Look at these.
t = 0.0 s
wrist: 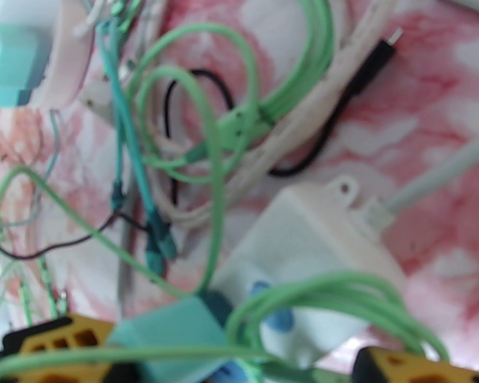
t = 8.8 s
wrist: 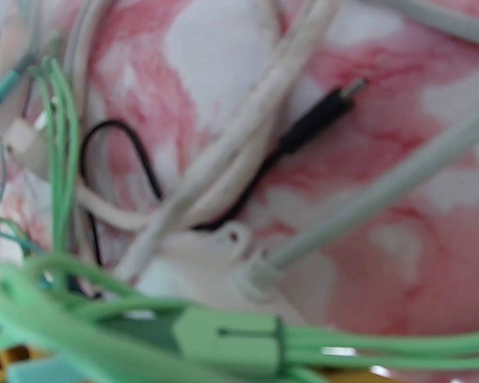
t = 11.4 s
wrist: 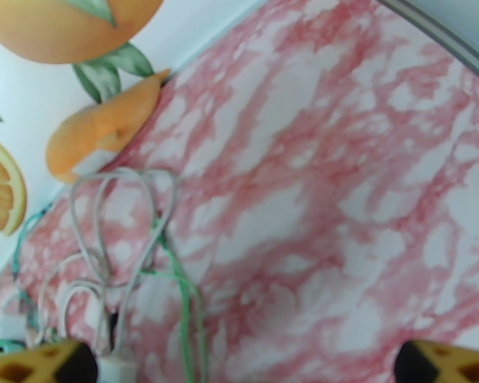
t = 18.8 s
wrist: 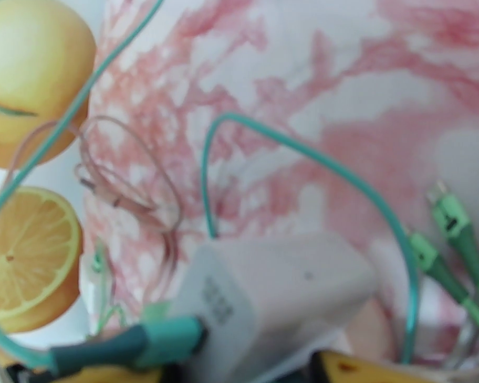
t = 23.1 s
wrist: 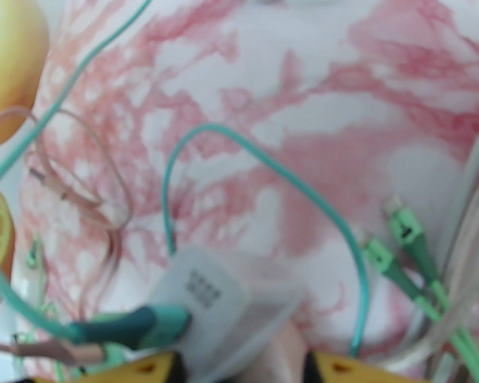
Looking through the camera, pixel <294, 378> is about 5.0 in away.
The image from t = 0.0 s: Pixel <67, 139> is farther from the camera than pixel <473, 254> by 6.5 in.
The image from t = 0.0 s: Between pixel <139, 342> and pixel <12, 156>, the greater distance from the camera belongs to pixel <12, 156>.
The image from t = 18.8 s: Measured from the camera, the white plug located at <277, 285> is 3.3 in away.
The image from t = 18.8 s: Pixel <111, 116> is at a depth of 14.5 in.
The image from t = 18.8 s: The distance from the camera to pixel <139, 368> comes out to 3.0 in.
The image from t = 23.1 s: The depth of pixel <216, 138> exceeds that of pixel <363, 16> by 2.1 in.
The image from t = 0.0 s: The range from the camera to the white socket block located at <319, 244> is 3.8 in.
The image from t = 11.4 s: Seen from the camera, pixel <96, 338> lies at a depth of 16.1 in.
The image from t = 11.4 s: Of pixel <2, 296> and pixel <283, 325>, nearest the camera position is pixel <283, 325>.
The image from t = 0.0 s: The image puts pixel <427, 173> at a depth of 4.1 in.
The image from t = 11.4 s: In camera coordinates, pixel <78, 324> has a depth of 17.2 in.
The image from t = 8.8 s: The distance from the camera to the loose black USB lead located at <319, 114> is 3.5 in.
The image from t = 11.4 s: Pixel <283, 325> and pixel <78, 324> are 12.3 in apart.
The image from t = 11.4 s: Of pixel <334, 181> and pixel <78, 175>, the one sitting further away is pixel <78, 175>.
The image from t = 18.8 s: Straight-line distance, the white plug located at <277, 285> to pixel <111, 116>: 13.4 in.
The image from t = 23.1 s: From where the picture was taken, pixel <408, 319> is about 4.9 in away.
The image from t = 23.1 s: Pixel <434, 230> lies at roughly 4.8 in from the camera.
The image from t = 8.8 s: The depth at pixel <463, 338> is 2.7 in.
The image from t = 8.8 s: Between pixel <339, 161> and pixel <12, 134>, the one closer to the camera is pixel <339, 161>.
